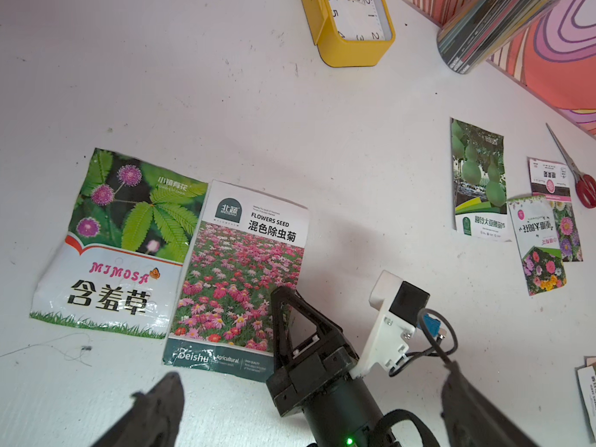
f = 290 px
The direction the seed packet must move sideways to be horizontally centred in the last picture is right.
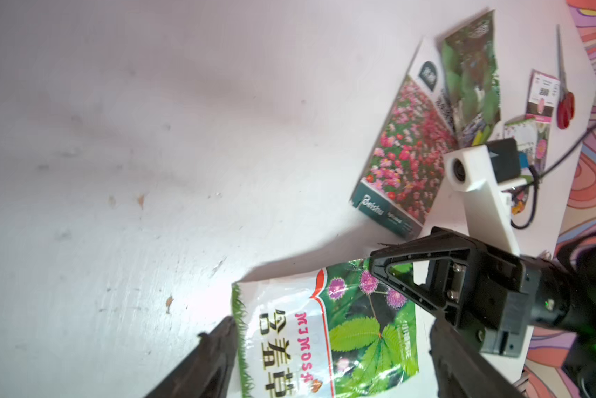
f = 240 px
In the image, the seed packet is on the right.
